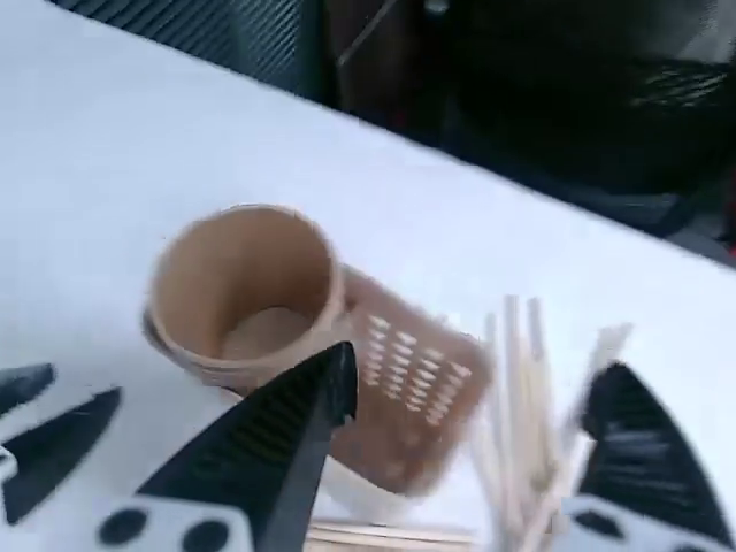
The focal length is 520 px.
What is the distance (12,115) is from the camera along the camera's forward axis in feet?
1.580

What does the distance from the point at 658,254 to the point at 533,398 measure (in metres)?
0.175

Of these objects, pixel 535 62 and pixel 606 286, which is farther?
pixel 535 62

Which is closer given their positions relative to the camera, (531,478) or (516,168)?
(531,478)

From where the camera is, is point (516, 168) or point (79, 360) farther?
point (516, 168)

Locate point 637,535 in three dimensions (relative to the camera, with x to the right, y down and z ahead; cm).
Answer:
(3.6, 3.7, 7.3)

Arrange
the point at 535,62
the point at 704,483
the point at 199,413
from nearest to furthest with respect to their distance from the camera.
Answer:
the point at 704,483, the point at 199,413, the point at 535,62

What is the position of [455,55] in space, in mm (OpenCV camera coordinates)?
(103, -298, 703)

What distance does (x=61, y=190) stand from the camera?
443 mm

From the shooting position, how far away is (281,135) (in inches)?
19.17

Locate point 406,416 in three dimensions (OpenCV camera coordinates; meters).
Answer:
(0.018, 0.096, 0.356)

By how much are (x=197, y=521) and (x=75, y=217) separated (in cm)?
42.9

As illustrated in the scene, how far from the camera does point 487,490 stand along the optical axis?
0.345m

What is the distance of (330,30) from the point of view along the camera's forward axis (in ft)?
3.478

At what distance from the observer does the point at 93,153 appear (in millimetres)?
465

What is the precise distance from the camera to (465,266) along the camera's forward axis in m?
0.427

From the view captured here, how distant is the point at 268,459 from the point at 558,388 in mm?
330

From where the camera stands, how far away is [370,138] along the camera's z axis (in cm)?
49.0

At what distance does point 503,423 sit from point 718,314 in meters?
0.201

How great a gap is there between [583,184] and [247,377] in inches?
25.83

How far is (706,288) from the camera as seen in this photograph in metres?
0.424

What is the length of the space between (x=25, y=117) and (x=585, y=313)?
52.6 cm

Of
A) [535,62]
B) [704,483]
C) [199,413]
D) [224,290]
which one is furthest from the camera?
[535,62]
